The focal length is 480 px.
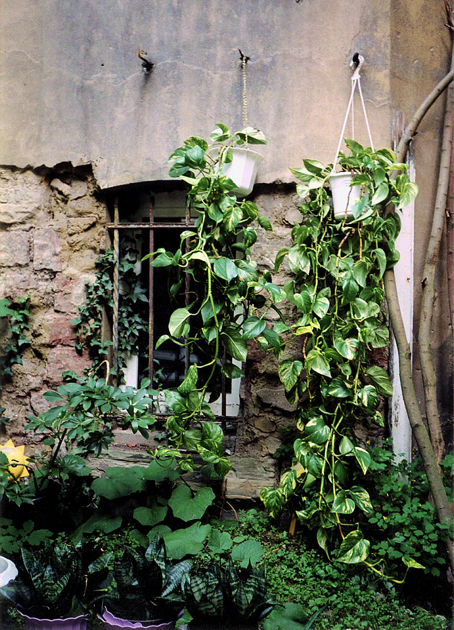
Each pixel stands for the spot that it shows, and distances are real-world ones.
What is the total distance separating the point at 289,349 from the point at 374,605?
4.13 feet

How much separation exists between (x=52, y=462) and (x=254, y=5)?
2729 millimetres

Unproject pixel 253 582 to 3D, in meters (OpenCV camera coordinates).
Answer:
(0.10, 0.96, 1.74)

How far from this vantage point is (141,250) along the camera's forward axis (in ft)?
10.1

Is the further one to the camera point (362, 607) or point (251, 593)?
point (362, 607)

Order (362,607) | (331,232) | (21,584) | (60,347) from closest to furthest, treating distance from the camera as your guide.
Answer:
1. (21,584)
2. (362,607)
3. (331,232)
4. (60,347)

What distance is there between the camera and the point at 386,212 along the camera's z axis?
8.12 ft

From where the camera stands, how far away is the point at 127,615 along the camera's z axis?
164cm

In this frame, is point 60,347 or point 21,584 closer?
point 21,584

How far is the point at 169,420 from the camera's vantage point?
227cm

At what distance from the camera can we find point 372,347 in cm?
251

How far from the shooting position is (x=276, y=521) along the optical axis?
252cm

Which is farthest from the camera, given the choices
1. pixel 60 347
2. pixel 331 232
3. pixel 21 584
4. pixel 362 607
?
pixel 60 347

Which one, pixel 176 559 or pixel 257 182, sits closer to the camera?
pixel 176 559

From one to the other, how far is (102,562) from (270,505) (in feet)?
2.80

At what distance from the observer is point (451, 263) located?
292 centimetres

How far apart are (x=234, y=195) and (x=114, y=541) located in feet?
6.08

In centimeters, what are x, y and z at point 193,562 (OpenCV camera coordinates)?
(-13, 96, 187)

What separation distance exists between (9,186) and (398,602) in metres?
3.08

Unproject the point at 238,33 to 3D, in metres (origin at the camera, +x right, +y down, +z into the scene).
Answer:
(0.06, -1.62, 2.78)

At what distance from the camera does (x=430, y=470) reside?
2.27 m

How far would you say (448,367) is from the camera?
2.91 meters

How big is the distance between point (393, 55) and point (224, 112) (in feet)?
3.24
